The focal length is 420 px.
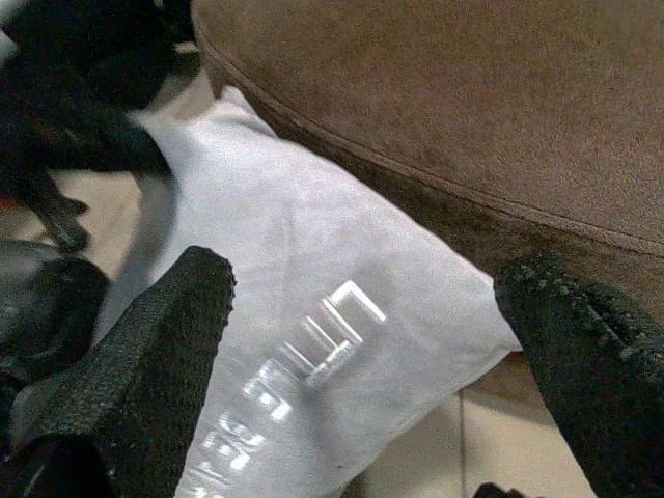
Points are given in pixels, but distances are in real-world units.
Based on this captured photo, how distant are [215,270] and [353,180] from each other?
0.151 m

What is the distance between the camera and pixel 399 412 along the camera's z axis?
22.0 cm

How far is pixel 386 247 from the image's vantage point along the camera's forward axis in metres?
0.210

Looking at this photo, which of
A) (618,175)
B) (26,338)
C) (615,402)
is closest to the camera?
(615,402)

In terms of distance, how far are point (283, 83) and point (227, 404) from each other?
0.656 ft

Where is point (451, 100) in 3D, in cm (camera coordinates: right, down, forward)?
(6.5, -7.8, 22.5)

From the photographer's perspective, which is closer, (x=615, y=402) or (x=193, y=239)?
(x=615, y=402)

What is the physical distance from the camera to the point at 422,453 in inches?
18.79

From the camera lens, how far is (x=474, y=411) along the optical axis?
1.650 feet

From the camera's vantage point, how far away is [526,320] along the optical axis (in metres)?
0.090

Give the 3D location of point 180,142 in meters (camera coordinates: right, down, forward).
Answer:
(-0.086, -0.058, 0.239)

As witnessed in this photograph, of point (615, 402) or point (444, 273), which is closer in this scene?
point (615, 402)

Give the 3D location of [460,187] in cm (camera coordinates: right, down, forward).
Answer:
(6.8, -3.0, 22.2)

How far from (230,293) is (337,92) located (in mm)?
186

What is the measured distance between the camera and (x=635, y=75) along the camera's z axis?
20.8 cm

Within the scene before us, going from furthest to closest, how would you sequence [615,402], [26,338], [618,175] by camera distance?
1. [26,338]
2. [618,175]
3. [615,402]

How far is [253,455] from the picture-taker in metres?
0.228

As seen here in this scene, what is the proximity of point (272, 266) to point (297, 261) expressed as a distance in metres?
0.015

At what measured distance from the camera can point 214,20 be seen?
0.333 m

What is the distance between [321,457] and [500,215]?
162 millimetres

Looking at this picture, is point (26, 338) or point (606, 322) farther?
point (26, 338)

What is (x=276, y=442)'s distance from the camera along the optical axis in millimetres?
226

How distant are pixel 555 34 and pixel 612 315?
217 millimetres
